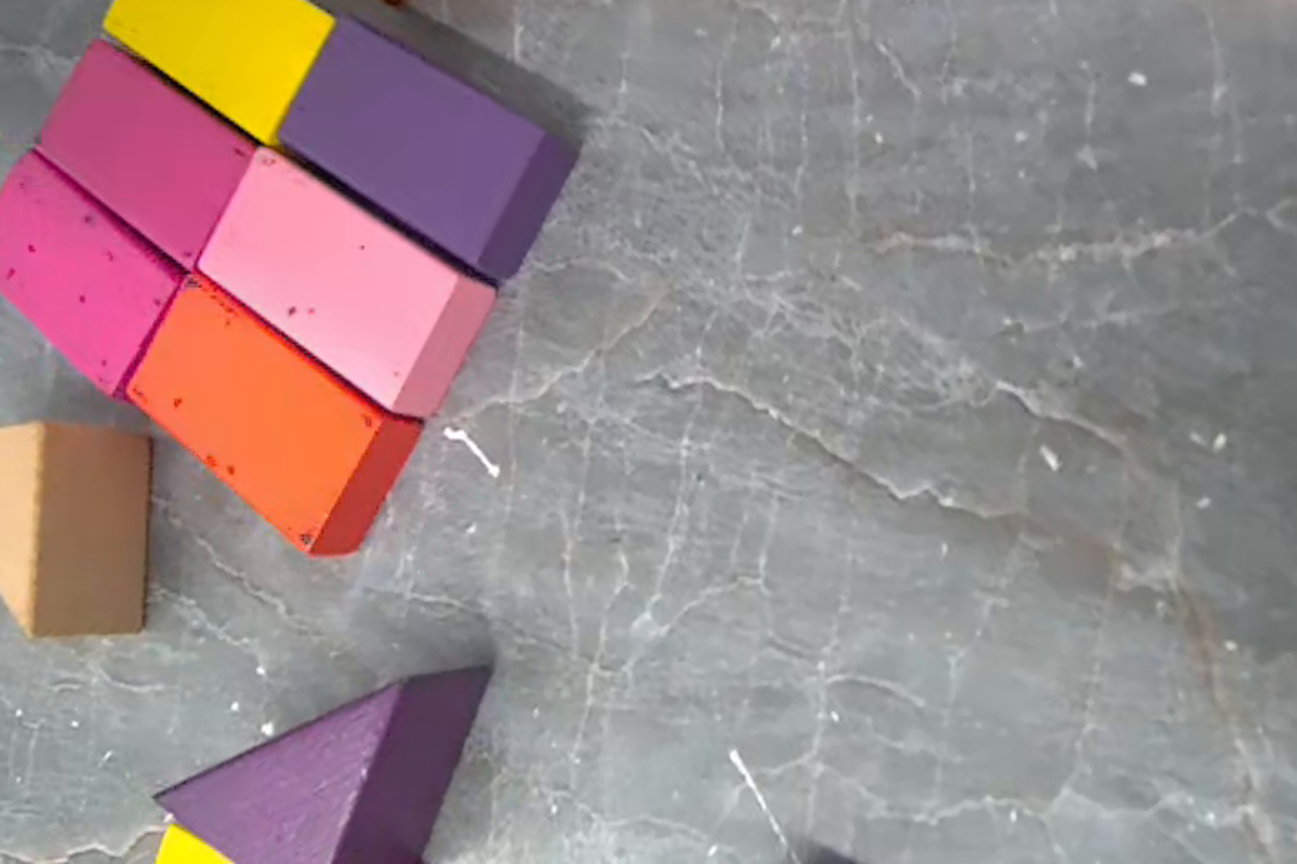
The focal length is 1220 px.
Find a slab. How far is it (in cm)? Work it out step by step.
Pixel: (310, 255)
Opposite edges: (305, 349), (386, 222)
Apparent span = sqrt((386 - 305)^2 + (349 - 222)^2) = 151 px
True span: about 2.9 cm
Distance = focal length * true span / apparent span = 1220 * 2.9 / 151 = 23.4 cm
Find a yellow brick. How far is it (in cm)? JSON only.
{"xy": [213, 20], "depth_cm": 27.5}
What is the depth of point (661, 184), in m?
0.25
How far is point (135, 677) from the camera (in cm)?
26.6
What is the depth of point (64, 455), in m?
0.25
